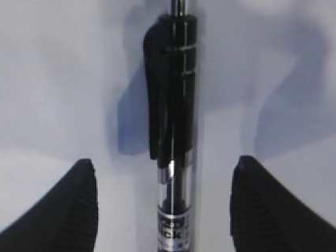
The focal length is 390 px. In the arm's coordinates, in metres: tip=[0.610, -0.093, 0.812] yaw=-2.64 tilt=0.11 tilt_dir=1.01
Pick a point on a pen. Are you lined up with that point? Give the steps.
Pen: pixel (173, 150)
Where the gripper would land: (161, 160)
Error right in the image ≈ 0.004 m
Error up in the image ≈ 0.005 m
Image right, in the arm's axes = (cos(yaw), sin(yaw)) = (cos(-2.64), sin(-2.64)) = (-0.877, -0.481)
Image up, in the arm's axes = (-sin(yaw), cos(yaw)) = (0.481, -0.877)
Move = error right × image right + error up × image up = 0.004 × (-0.877, -0.481) + 0.005 × (0.481, -0.877) = (-0.001, -0.006) m
New position = tip + move = (0.610, -0.093) + (-0.001, -0.006) = (0.609, -0.099) m
Length of the move = √((-0.001)² + (-0.006)²) = 0.006 m
Lined up (within 0.02 m)? 0.006 < 0.02, so yes
